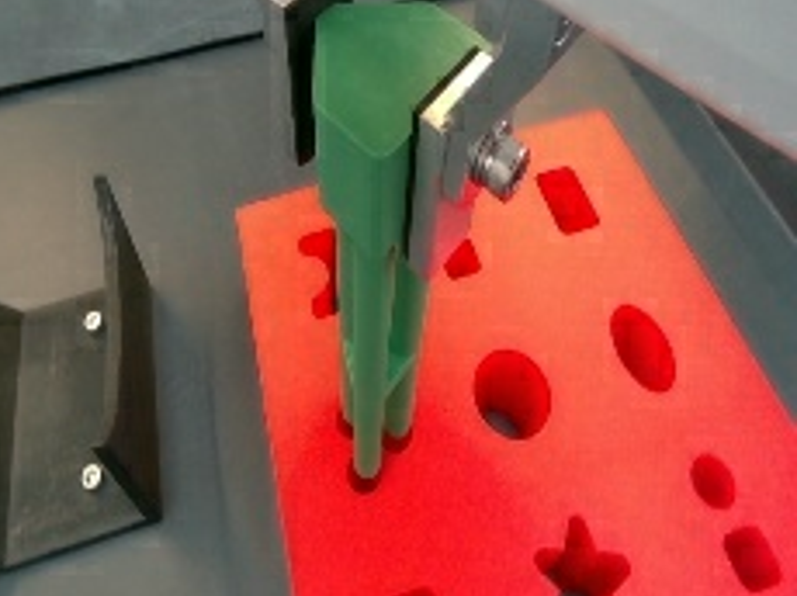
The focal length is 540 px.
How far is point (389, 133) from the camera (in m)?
0.12
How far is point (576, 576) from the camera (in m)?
0.23
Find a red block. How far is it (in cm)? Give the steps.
Position in the image: (587, 375)
Edge pixels: (278, 476), (775, 400)
Apparent span = √((775 - 278)² + (476 - 400)²) = 503 px
Physical span ≈ 22.5 cm
Distance = focal length · physical span / apparent span = 540 · 22.5 / 503 = 24.2 cm
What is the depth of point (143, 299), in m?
0.32
